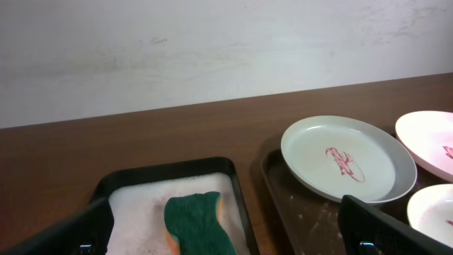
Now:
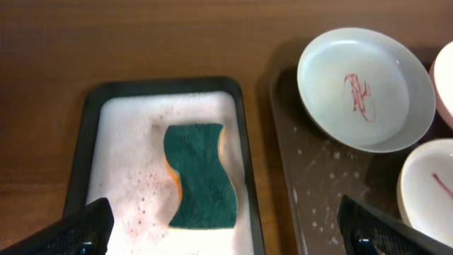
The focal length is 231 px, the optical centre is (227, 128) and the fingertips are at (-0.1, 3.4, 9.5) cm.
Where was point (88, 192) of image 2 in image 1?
out of view
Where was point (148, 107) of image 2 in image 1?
[153, 191]
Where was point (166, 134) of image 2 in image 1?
[167, 205]
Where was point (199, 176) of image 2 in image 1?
[199, 240]
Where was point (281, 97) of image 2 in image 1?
[272, 173]
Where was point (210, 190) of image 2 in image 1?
[210, 252]
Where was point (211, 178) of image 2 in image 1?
[210, 241]
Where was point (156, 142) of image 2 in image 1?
[157, 219]
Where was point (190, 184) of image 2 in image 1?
[188, 246]
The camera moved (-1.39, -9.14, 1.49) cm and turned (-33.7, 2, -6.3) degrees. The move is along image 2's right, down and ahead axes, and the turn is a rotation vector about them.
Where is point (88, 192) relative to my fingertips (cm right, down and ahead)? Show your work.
Same point in image 1: out of view, so can't triangulate
Depth ≈ 25.3 cm
Right of the camera ≈ -15.5 cm
Down from the camera ≈ 7.1 cm
From the fingertips = (right, down, depth) − fingertips = (-15.5, 7.1, 25.3) − (-0.1, 3.4, 9.5) = (-15.4, 3.7, 15.8) cm
If I closed now, would that point be between the fingertips? no
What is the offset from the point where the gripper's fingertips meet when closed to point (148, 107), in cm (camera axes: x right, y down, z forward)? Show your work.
Same point in image 1: (153, 191)
Lens distortion: small
With the camera's turn undone = (153, 191) rotated by (33.7, -2, 6.3) degrees = (143, 41)
Disparity in y = 41 − 107 = -66 px
Pixels from centre = 41 − 128 = -87 px
Depth = (focal length × move down − pixels from centre × move ahead) / disparity = (231 × (-9.14) − (-87) × 1.49) / (-66) = (-2111.34 − (-129.63)) / (-66) = -1981.71 / (-66) = 30.0 cm
Right of the camera = (x − centre x) × depth / focal length = (148 − 227) × 30.0 / 231 = -10.3 cm
Down from the camera = (y − centre y) × depth / focal length = (107 − 128) × 30.0 / 231 = -2.7 cm
From the fingertips = (right, down, depth) − fingertips = (-10.3, -2.7, 30.0) − (-0.1, 3.4, 9.5) = (-10.2, -6.1, 20.5) cm
If I closed now, would that point be between the fingertips? no
